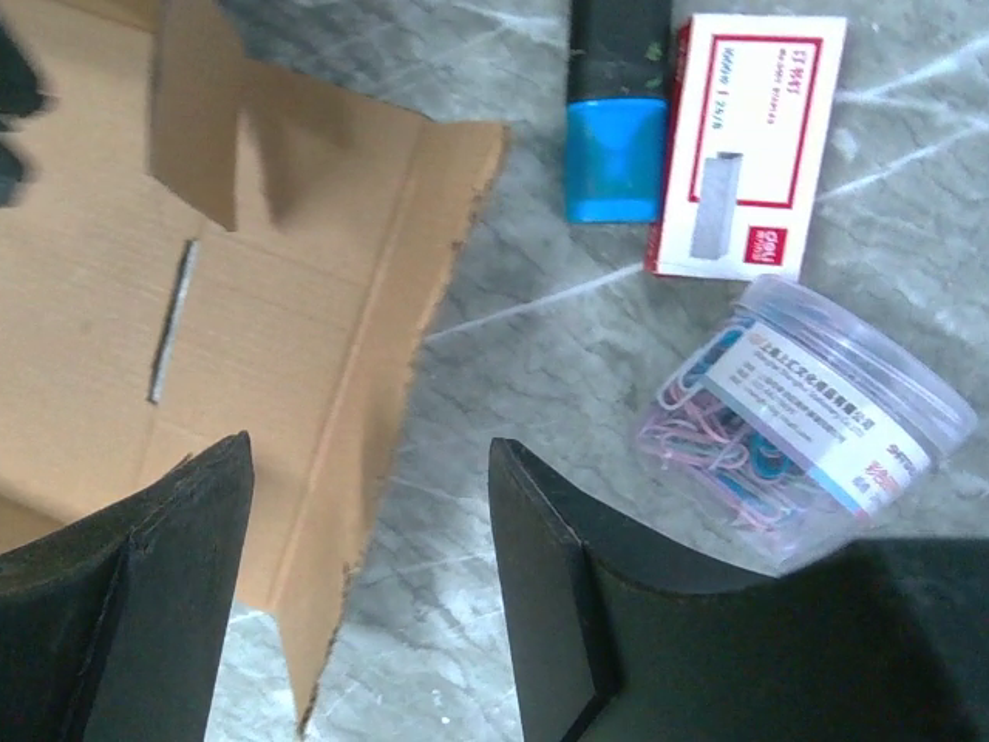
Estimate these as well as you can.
Question: If the camera were level and pointing due south, would the box located at (754, 61) be toward the west or east?
Answer: West

Question: Which way should the gripper drift, left or right, to steer clear of the box located at (754, 61)?
Answer: Left

